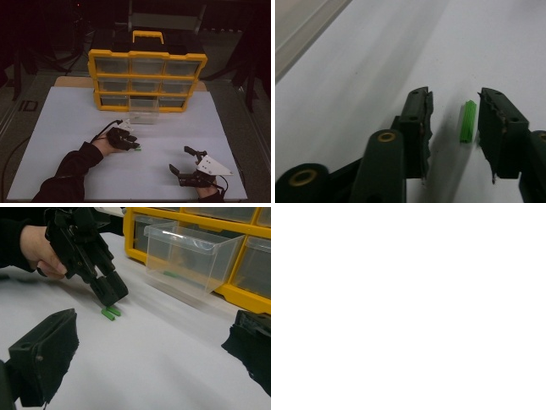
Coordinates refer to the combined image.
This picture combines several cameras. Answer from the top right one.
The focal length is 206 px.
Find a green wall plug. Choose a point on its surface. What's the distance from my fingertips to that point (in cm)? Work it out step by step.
Where the fingertips would meet: at (452, 112), depth ≈ 11.4 cm
Green wall plug: at (468, 121), depth ≈ 12.0 cm
Forward = object depth - fingertip depth = 12.0 - 11.4 = 0.6 cm
Right of the fingertips ≈ 0.9 cm
Down from the fingertips ≈ 0.6 cm
Straight-line distance = √(forward² + right² + down²) = √(0.6² + 0.9² + 0.6²) = 1.2 cm
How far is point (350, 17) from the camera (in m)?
0.144
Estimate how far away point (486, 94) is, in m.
0.093
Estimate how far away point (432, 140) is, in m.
0.114
